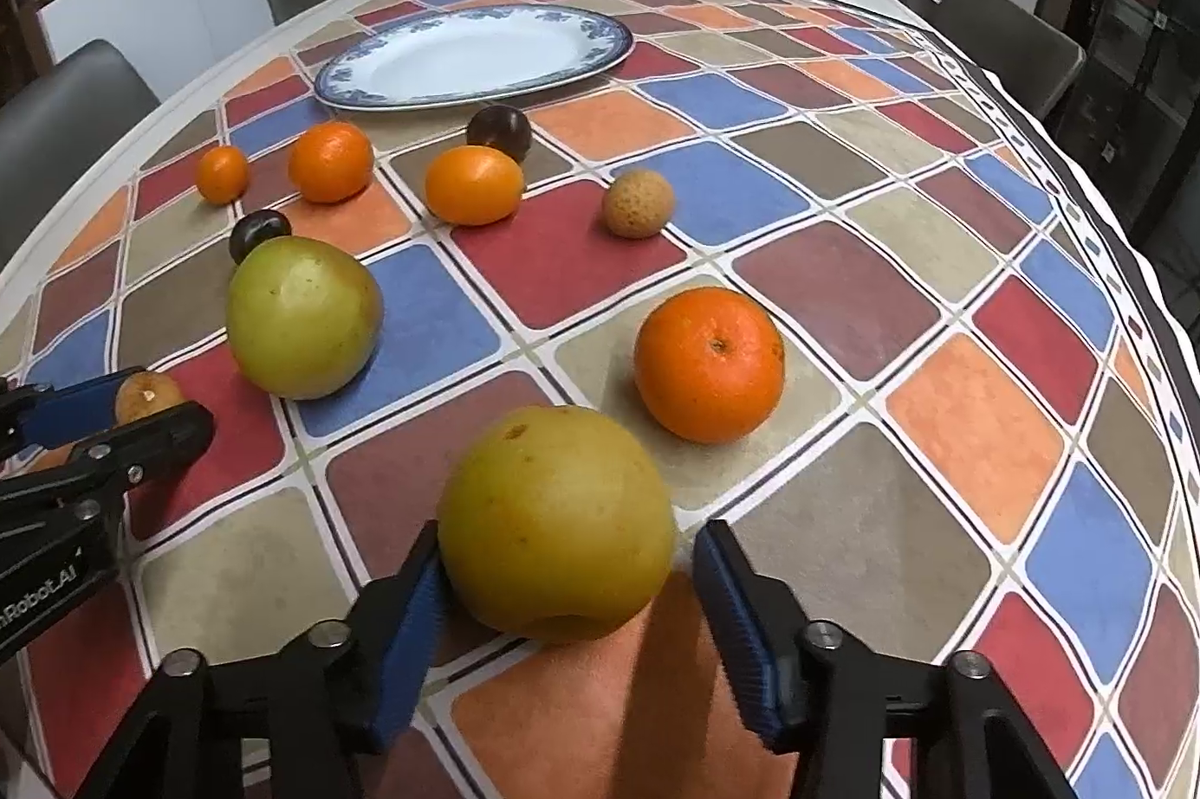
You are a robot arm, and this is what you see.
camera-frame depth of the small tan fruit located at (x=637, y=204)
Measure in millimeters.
Its depth is about 181 millimeters.
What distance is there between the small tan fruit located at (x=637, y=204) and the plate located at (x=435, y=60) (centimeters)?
Looks like 24.5 centimeters.
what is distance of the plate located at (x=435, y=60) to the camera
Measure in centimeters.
It's 31.5 centimeters away.
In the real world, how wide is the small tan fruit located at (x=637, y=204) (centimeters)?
Just about 2.6 centimeters.
